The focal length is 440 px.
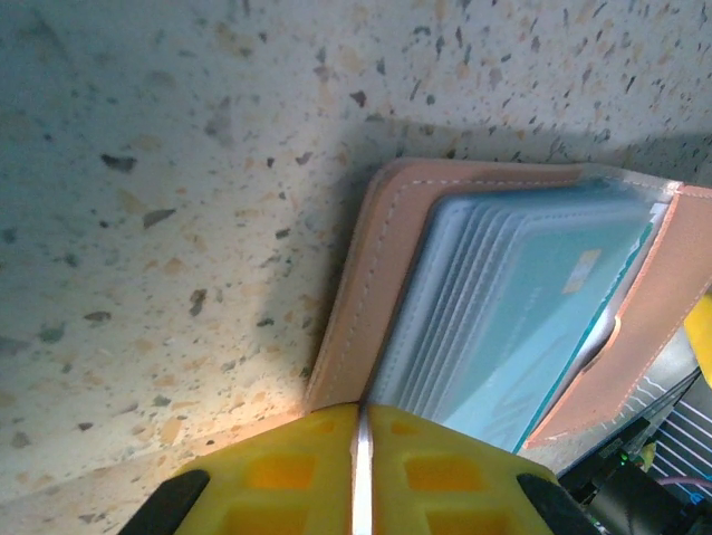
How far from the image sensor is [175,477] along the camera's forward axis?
0.203 ft

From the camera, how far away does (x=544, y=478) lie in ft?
0.201

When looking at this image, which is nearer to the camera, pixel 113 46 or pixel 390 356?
pixel 113 46

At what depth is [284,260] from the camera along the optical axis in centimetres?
6.6

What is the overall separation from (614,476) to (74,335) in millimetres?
462

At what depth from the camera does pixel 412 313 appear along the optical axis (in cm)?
7.7

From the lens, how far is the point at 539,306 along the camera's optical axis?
0.089 m

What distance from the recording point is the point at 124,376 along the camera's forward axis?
59 mm

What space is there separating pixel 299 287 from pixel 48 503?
0.158ft

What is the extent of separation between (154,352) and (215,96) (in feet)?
0.116

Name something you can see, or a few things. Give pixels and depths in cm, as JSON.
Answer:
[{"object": "credit cards", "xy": [523, 313], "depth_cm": 8.6}]

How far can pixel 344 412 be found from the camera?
0.273 feet

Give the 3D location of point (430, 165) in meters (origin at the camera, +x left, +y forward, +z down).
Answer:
(-0.011, 0.067, -0.016)

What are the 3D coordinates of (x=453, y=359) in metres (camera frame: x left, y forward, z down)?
(-0.019, 0.084, 0.018)

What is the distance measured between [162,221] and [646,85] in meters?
0.113

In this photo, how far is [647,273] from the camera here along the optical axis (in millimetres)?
132

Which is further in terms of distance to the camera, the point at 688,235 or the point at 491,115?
the point at 688,235

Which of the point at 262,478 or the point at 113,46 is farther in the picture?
the point at 262,478
